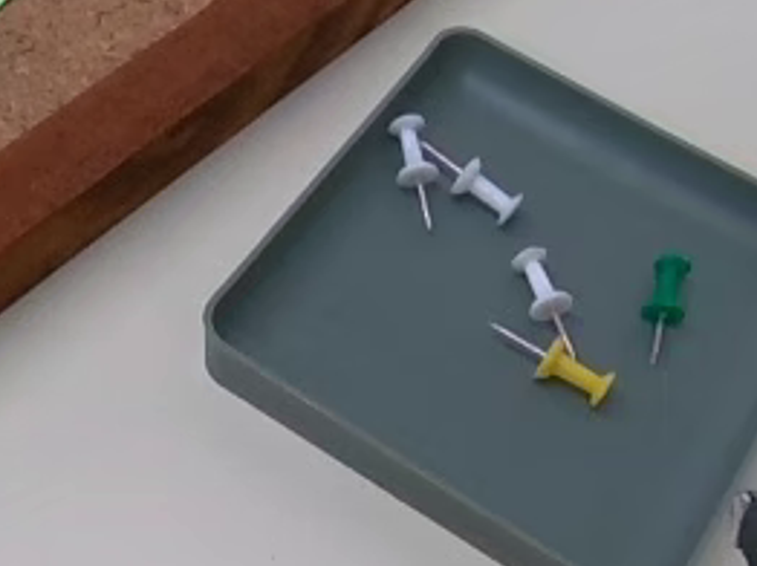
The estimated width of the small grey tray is 9.0 cm.
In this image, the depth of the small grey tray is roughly 20.0 cm.
